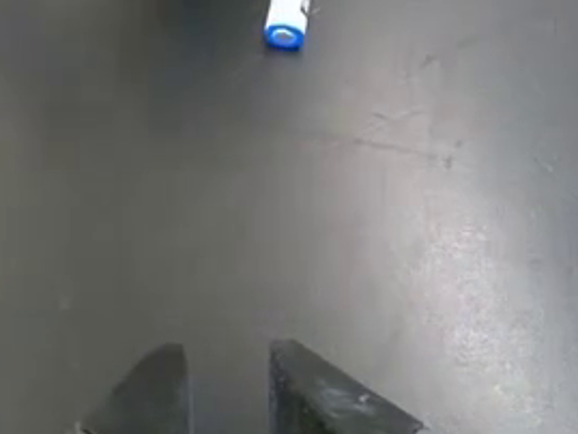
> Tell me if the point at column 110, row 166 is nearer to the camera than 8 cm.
Nope.
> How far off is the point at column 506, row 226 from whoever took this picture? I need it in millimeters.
Around 177 mm.
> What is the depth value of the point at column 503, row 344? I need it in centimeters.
Around 16.8 cm.
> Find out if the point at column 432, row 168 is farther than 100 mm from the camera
Yep.
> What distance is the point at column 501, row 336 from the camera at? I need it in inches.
Around 6.6 in.
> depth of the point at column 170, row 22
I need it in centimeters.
Around 19.8 cm.
